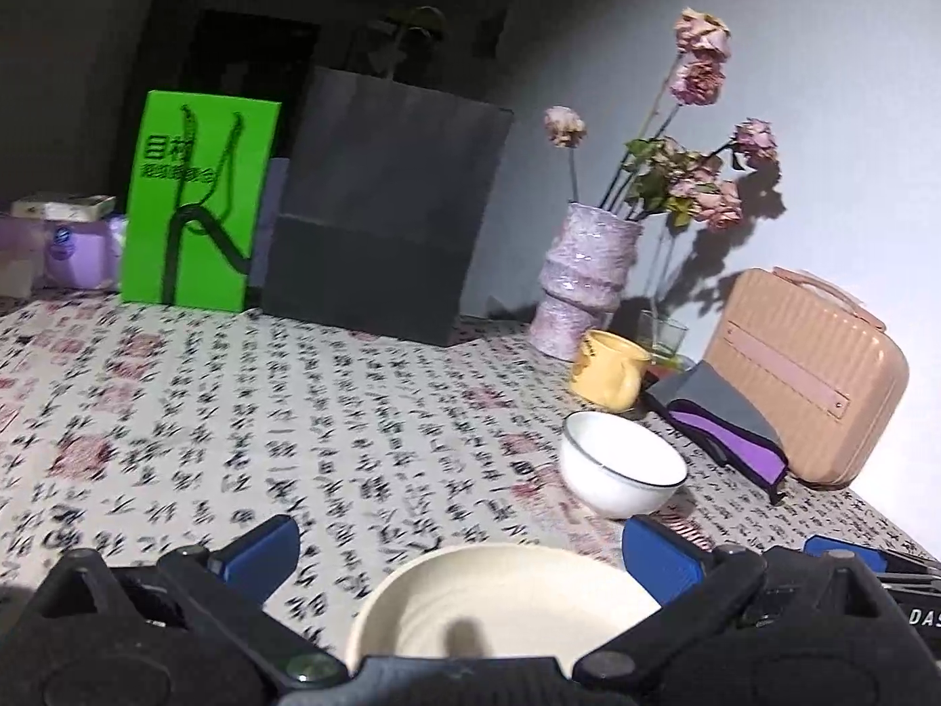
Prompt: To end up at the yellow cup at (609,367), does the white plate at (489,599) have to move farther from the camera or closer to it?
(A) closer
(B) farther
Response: B

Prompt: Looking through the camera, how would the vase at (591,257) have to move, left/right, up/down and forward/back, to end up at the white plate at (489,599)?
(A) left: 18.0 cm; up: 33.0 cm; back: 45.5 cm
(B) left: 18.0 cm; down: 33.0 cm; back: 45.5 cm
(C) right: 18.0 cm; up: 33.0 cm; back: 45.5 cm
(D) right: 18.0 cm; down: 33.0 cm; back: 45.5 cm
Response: B

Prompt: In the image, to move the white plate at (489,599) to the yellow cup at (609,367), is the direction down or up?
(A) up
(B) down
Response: A

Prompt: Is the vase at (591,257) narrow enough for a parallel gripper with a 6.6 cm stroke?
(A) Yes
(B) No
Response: B

